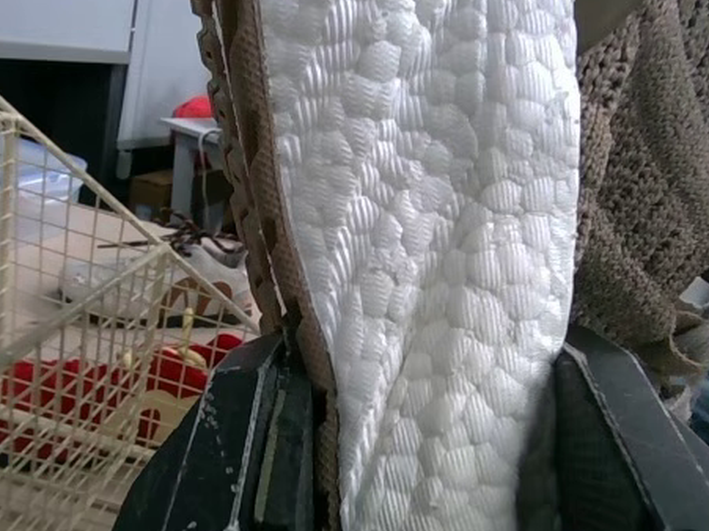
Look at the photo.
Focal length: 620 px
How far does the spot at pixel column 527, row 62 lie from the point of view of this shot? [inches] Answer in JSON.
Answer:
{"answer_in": 3.0}
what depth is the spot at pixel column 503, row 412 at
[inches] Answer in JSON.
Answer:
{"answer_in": 2.8}
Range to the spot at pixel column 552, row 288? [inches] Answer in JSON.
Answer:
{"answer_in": 3.0}
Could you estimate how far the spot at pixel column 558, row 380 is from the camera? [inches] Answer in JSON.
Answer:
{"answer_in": 2.9}
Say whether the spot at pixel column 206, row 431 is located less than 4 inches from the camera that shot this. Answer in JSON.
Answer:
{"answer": true}
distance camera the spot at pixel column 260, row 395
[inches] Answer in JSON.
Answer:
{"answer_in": 2.7}
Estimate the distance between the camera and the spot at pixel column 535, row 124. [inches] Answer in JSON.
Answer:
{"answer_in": 3.0}
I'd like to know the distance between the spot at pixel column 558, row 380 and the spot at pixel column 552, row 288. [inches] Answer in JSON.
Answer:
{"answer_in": 0.4}
